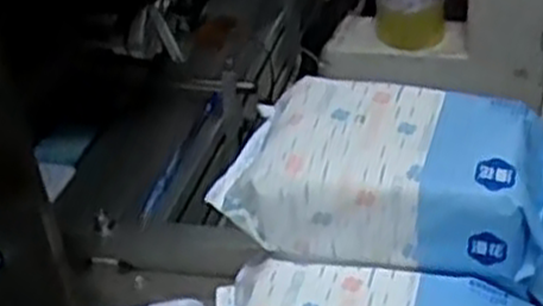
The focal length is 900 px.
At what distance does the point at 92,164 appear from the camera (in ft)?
2.665

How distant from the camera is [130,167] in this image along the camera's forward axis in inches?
32.40

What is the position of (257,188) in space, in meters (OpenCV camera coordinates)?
(-0.007, 0.019, 0.478)

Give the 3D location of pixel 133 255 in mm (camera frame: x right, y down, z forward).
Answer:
(-98, 74, 672)

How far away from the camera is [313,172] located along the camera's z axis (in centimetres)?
46.9

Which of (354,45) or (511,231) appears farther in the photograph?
(354,45)

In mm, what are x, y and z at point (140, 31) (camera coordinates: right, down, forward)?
(-102, -96, 747)

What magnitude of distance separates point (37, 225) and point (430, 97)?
28.4cm

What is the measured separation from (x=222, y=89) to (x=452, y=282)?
0.414 metres

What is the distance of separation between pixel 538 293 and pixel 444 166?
0.094 m

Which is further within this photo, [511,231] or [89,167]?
[89,167]

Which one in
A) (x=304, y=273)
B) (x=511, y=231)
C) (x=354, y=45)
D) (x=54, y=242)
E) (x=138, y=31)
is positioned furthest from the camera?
(x=354, y=45)

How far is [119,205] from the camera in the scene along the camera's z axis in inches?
31.20

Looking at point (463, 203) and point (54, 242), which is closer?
point (463, 203)

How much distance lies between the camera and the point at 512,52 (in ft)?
3.578

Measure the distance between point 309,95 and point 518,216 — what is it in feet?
0.452

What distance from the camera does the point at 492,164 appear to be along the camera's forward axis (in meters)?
0.450

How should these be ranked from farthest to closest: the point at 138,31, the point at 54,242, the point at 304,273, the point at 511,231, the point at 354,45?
the point at 354,45, the point at 138,31, the point at 54,242, the point at 304,273, the point at 511,231

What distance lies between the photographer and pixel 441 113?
0.486 m

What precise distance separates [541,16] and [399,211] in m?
0.674

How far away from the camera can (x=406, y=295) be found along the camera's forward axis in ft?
1.512

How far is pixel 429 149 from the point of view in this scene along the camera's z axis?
0.466m

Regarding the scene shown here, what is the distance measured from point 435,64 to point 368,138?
1.993 feet
